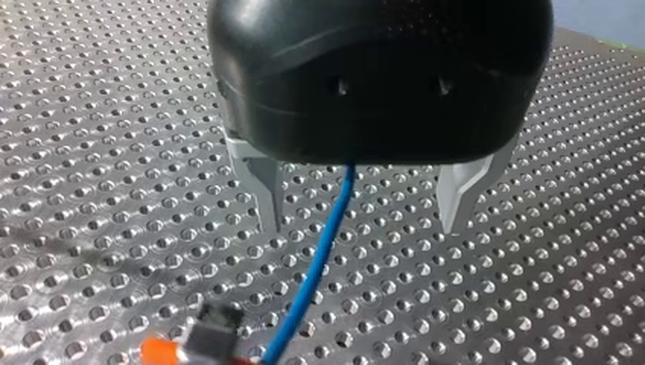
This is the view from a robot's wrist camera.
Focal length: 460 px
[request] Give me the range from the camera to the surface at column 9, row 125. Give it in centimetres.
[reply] 30.7 centimeters
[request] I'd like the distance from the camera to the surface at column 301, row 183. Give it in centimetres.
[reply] 32.2 centimeters
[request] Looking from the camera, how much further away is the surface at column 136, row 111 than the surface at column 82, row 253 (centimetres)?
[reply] 9.8 centimeters
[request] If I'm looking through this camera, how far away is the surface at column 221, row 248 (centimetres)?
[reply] 26.7 centimeters
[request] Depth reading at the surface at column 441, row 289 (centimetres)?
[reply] 27.7 centimeters
